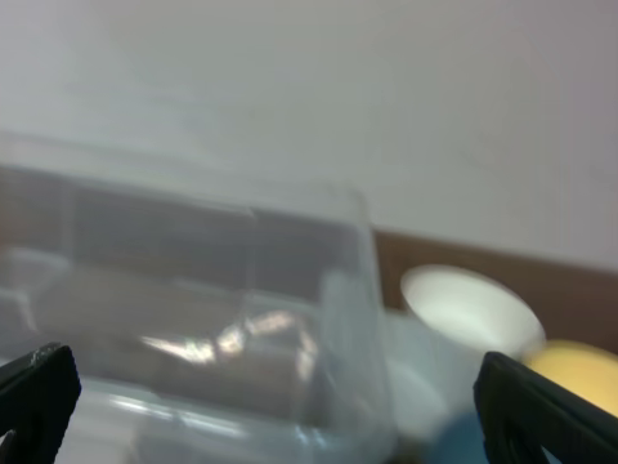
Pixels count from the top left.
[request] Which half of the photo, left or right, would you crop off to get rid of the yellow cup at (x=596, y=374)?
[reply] Right
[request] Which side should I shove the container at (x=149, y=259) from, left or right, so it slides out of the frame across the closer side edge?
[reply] Right
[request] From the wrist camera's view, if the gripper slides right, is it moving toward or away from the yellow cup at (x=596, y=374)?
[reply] Toward
